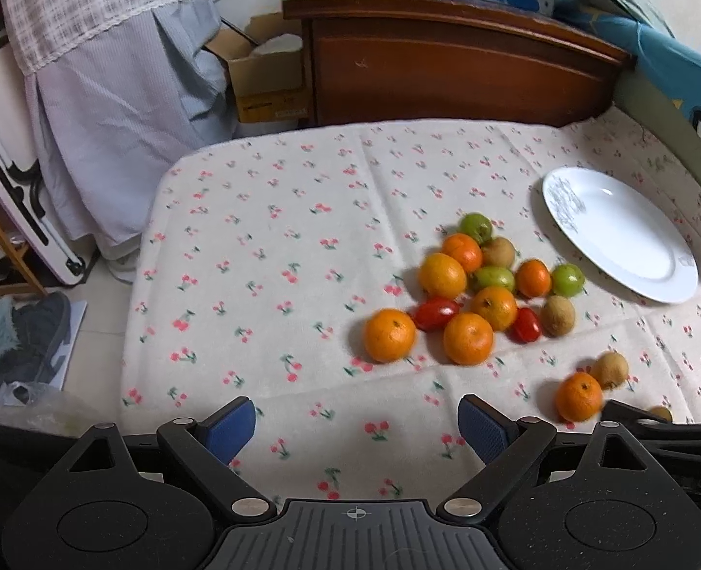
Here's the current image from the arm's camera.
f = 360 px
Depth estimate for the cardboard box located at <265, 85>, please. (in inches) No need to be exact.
around 21 inches

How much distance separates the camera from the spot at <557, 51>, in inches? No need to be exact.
around 14 inches

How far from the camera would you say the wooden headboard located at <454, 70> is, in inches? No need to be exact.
around 16 inches

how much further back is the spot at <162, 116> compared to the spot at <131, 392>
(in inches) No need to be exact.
around 11 inches

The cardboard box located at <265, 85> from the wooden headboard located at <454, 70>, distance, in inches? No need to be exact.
around 12 inches

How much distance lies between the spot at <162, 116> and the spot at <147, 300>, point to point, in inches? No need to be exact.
around 16 inches

